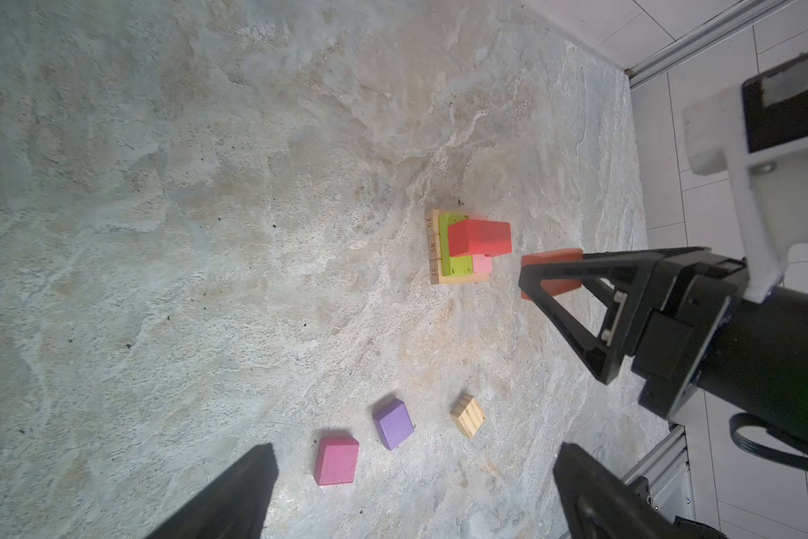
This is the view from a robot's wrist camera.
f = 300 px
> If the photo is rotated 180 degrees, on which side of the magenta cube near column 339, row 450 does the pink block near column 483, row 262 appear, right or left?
left
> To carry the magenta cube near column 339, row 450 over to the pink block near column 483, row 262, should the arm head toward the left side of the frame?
no
